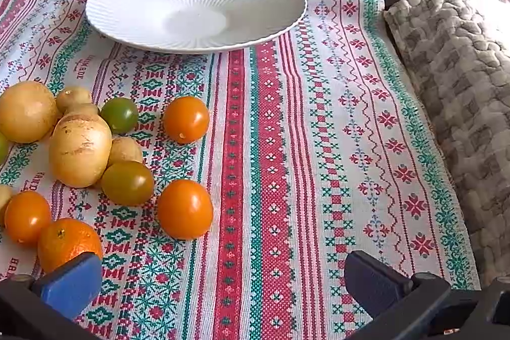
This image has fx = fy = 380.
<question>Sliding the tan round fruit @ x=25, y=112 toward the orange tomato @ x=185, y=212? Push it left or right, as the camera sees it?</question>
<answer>right</answer>
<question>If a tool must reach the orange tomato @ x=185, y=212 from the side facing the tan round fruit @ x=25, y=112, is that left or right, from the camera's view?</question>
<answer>left</answer>
